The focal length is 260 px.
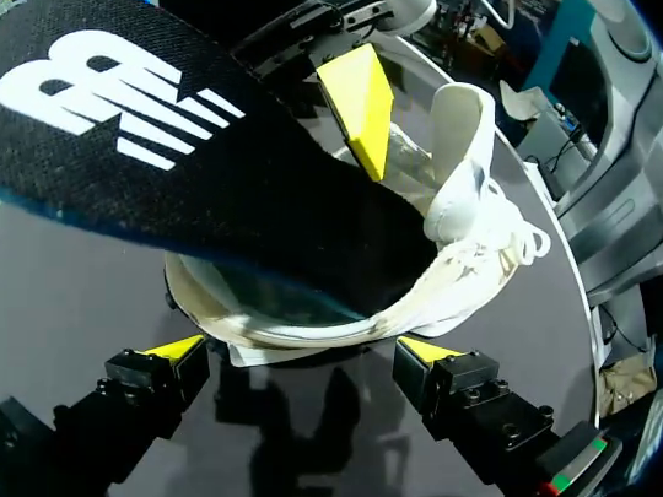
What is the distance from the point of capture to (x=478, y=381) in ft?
0.224

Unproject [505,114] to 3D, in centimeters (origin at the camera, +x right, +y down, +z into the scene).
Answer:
(146.5, -109.6, 158.5)

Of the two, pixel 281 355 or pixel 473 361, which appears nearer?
pixel 473 361

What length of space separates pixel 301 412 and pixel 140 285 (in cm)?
16.6

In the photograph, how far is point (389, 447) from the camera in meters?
0.150

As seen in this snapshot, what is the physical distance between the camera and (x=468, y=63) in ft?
6.988

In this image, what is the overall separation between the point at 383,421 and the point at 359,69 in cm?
21.5

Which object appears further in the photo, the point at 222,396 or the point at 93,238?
the point at 93,238

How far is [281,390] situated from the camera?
0.530ft

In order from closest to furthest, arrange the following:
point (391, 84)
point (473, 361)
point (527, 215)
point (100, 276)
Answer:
point (473, 361) → point (100, 276) → point (527, 215) → point (391, 84)

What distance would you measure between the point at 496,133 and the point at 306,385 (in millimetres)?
510

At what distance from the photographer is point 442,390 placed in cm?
7.1

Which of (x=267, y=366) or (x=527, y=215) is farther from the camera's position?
(x=527, y=215)

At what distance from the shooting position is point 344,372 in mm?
175

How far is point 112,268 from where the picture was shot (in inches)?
6.93

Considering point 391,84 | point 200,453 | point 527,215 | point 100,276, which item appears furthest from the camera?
point 391,84

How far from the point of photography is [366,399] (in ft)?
0.547

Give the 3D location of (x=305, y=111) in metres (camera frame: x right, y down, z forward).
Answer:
(-0.032, -0.181, 0.307)

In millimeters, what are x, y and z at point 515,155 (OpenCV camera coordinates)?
(336, -167, 362)

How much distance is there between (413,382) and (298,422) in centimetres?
10.8

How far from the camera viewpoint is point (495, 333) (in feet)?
0.670

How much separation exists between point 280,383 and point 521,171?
1.510 ft

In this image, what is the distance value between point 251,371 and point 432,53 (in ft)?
11.016
